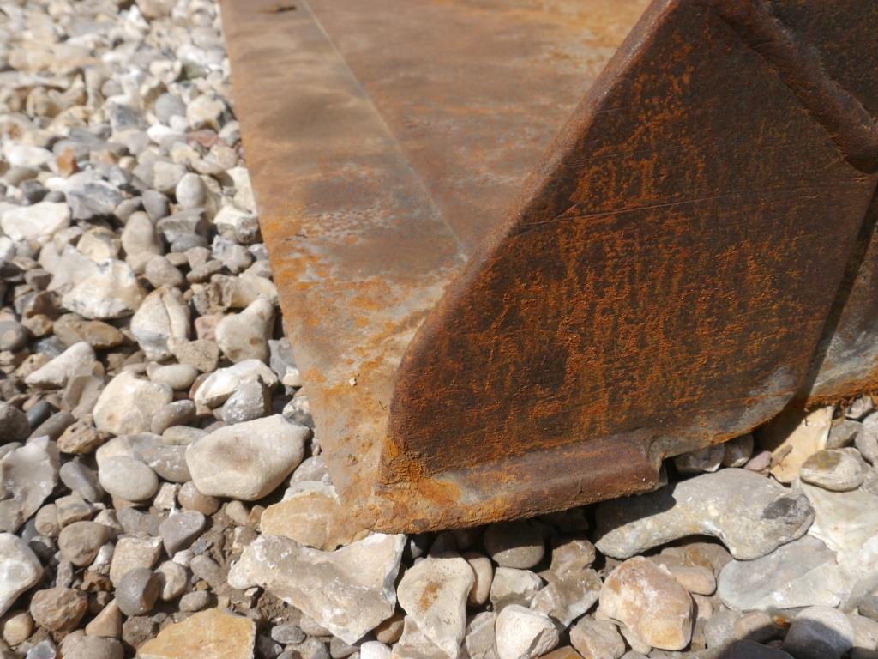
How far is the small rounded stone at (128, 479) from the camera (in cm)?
57.4
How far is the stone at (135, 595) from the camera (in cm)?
49.3
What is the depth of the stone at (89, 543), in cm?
53.3
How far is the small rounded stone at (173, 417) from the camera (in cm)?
63.0
